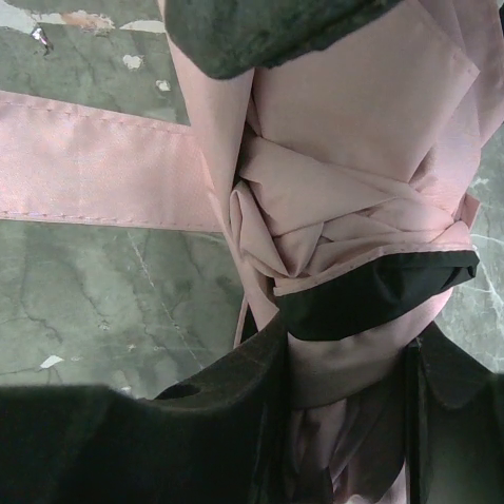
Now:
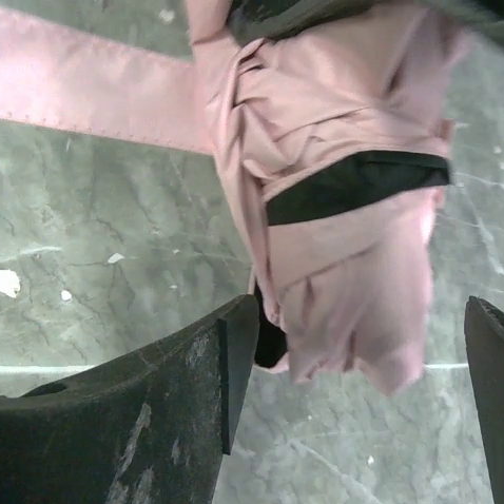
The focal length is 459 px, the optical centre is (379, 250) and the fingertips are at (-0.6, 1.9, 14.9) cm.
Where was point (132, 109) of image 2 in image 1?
[83, 185]
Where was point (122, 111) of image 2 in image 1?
[70, 188]
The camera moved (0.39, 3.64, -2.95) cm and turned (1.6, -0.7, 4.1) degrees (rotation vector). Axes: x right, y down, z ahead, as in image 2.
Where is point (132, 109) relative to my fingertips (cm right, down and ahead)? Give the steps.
Same point in image 1: (83, 185)
Lens distortion: small
Corrected for the turn = (83, 185) rotated by (-1.6, 0.7, -4.1) degrees = (88, 219)
Parallax in y = 219 - 109 = 110 px
Pixels from centre = 219 - 250 = -31 px
Depth = (focal length * move down - pixels from centre * move ahead) / parallax = (459 * 3.64 - (-31) * (-2.95)) / 110 = (1670.76 - 91.45) / 110 = 1579.31 / 110 = 14.4 cm
Right of the camera = (x - centre x) * depth / focal length = (132 - 379) * 14.4 / 459 = -7.7 cm
Down from the camera = (y - centre y) * depth / focal length = (109 - 250) * 14.4 / 459 = -4.4 cm
From the fingertips = (right, down, depth) - fingertips = (-7.7, -4.4, 14.4) - (-0.6, 1.9, 14.9) = (-7.1, -6.3, -0.5) cm
Between the fingers? no
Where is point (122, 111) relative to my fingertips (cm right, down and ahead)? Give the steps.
Same point in image 1: (70, 188)
Lens distortion: small
Corrected for the turn = (70, 188) rotated by (-1.6, 0.7, -4.1) degrees = (76, 223)
Parallax in y = 223 - 111 = 112 px
Pixels from centre = 223 - 250 = -27 px
Depth = (focal length * move down - pixels from centre * move ahead) / parallax = (459 * 3.64 - (-27) * (-2.95)) / 112 = (1670.76 - 79.65) / 112 = 1591.11 / 112 = 14.2 cm
Right of the camera = (x - centre x) * depth / focal length = (122 - 379) * 14.2 / 459 = -8.0 cm
Down from the camera = (y - centre y) * depth / focal length = (111 - 250) * 14.2 / 459 = -4.3 cm
From the fingertips = (right, down, depth) - fingertips = (-8.0, -4.3, 14.2) - (-0.6, 1.9, 14.9) = (-7.4, -6.2, -0.7) cm
Between the fingers? no
